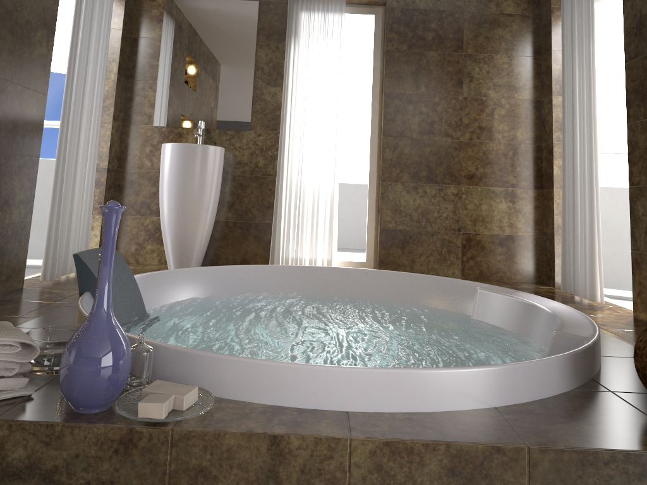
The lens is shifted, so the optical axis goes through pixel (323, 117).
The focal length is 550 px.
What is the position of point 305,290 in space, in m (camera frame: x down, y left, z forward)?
(0.88, 0.09, 2.77)

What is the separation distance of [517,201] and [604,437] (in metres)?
3.33

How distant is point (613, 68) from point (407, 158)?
5.44ft

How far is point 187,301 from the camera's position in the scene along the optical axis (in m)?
2.39

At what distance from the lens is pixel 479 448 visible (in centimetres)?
102

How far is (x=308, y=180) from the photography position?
4.24 meters

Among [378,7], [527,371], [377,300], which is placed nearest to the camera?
[527,371]

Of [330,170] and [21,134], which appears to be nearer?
[21,134]

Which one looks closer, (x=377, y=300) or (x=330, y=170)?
(x=377, y=300)

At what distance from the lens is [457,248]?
4.21m

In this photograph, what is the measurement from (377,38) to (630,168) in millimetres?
2174

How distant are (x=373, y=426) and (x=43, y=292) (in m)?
2.43

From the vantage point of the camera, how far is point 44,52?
121 inches

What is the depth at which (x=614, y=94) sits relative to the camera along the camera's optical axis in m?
4.02

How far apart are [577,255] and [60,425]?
3.33m

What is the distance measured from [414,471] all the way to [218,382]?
1.45ft

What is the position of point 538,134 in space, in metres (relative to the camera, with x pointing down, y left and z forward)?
(0.14, -1.71, 4.34)

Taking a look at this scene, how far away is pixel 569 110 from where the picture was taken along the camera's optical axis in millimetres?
3764

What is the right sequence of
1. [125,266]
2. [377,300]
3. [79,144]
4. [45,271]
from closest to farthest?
[125,266], [377,300], [45,271], [79,144]

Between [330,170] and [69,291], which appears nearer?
[69,291]

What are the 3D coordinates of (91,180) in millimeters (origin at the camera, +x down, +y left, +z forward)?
(432, 1562, 3682)

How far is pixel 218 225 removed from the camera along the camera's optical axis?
4.22 m

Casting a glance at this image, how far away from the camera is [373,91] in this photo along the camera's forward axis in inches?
177
